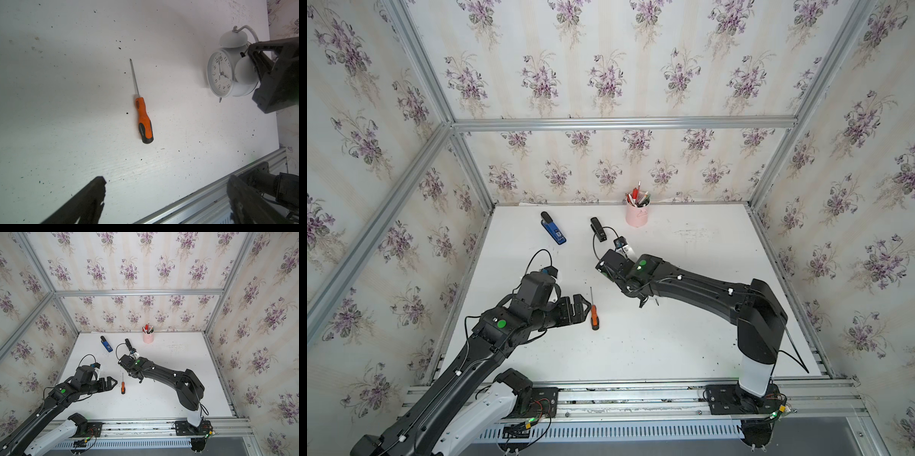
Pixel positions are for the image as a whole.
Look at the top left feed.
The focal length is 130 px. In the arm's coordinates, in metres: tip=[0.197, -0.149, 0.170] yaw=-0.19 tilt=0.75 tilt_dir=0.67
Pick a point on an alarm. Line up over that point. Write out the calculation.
Alarm: at (220, 76)
Going straight down, the gripper lands at: (120, 146)
Gap right in the image ≈ 0.201 m
Gap up in the image ≈ 0.139 m
Image right, in the arm's axes = (cos(yaw), sin(yaw)) = (cos(-0.19), sin(-0.19)) = (0.982, -0.189)
Image up, in the arm's axes = (-sin(yaw), cos(yaw)) = (0.189, 0.982)
Move = gap right × image right + gap up × image up = 0.201 × (0.982, -0.189) + 0.139 × (0.189, 0.982) = (0.224, 0.099) m
Goal = tip + move = (0.197, -0.149) + (0.224, 0.099) = (0.421, -0.050) m
Distance to move = √(0.224² + 0.099²) = 0.245 m
Already lined up (within 0.02 m)? 0.245 ≥ 0.02, so no
